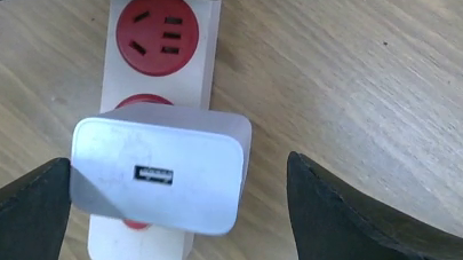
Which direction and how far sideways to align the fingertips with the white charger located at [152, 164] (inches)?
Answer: 0.3 inches left.
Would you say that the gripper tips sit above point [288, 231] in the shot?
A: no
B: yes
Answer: B: yes
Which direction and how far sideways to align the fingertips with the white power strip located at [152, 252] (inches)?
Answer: 0.5 inches left.
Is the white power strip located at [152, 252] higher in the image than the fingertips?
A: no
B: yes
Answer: A: no
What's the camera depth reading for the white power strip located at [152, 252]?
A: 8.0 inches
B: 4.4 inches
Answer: A: 8.0 inches
